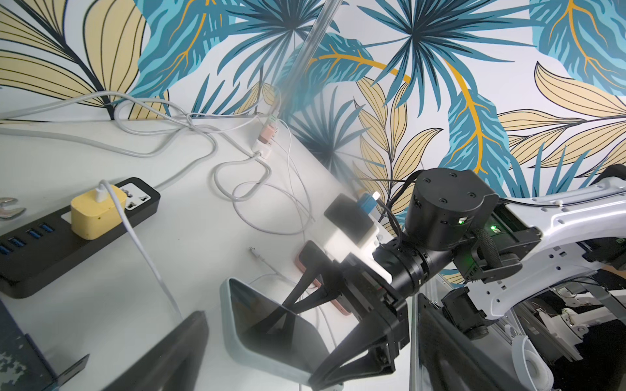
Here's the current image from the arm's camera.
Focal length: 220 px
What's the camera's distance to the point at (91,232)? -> I'd estimate 23.4 cm.
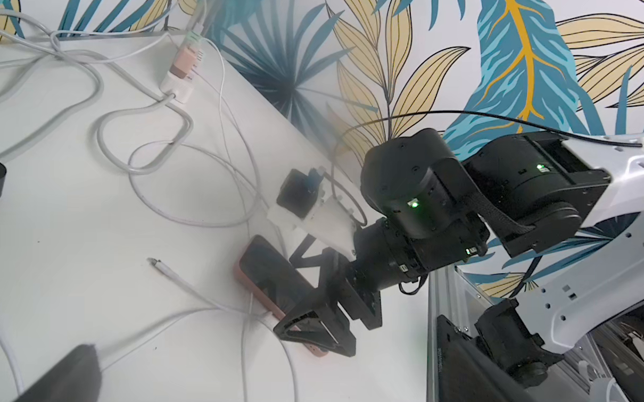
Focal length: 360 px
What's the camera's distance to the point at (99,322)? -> I'd estimate 29.9 cm.
